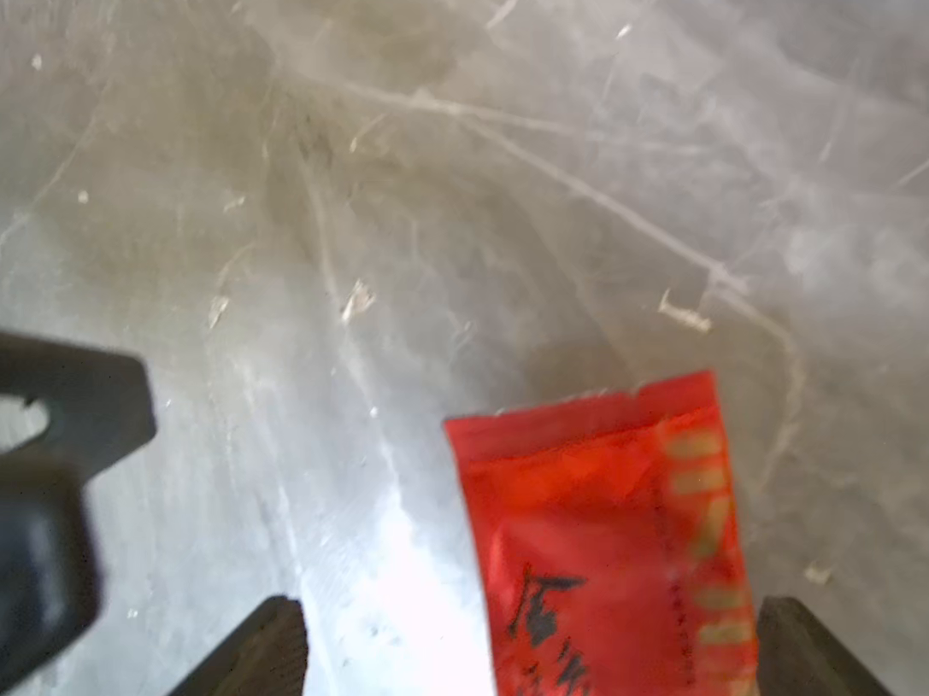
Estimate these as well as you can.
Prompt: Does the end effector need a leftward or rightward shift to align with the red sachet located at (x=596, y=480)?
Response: The red sachet located at (x=596, y=480)? right.

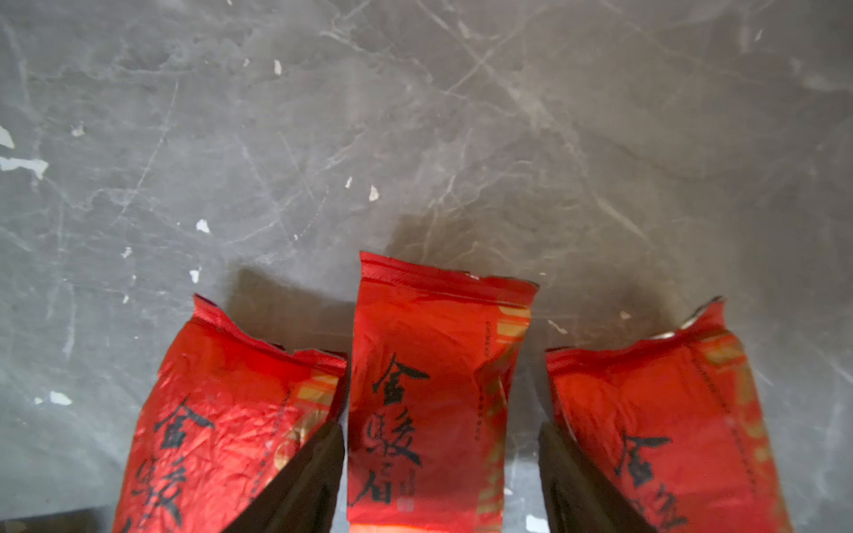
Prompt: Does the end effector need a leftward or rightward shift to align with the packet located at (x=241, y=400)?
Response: The packet located at (x=241, y=400)? left.

